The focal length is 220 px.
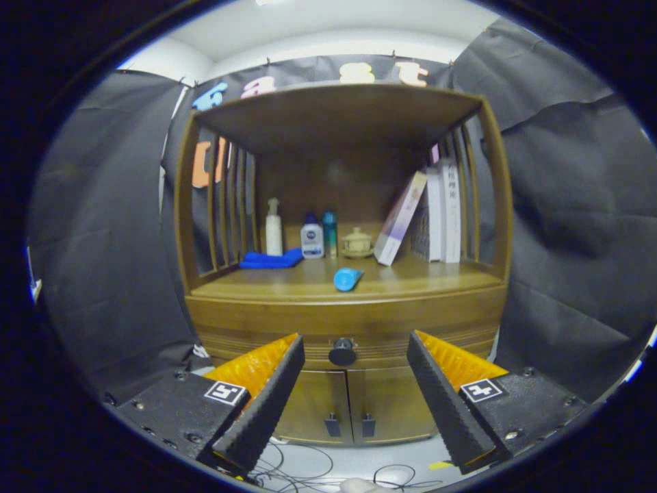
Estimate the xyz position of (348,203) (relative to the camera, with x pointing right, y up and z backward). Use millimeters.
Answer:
(57, 147, -636)

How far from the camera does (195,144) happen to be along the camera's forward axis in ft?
1.046

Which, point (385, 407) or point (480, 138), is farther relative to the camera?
point (480, 138)

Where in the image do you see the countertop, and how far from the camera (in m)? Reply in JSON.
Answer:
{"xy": [391, 283], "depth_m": 0.346}

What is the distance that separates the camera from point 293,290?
346 mm

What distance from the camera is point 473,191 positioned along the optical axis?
1.172 feet

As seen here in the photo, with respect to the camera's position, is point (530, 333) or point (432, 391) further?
point (530, 333)

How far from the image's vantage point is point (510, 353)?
0.632 m

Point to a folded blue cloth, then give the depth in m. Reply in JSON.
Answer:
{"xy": [269, 260], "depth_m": 0.524}

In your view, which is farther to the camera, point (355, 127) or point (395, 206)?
point (395, 206)

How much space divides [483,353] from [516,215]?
2.602 ft

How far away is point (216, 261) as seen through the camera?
0.429 m

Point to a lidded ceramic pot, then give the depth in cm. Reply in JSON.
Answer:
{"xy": [358, 242], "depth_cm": 56.8}

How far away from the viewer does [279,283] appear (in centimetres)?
38.6

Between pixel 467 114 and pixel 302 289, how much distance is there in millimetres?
517

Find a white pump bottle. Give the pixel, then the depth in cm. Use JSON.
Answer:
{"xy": [274, 229], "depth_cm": 61.3}

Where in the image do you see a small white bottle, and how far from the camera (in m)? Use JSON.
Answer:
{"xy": [313, 237], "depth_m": 0.612}

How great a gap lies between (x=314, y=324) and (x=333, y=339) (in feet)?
0.131

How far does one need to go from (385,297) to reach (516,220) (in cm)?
87.3

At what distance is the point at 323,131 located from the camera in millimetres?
477

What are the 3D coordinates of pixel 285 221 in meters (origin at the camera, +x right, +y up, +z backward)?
(-0.133, 0.086, -0.657)

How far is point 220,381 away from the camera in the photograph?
7.2 centimetres
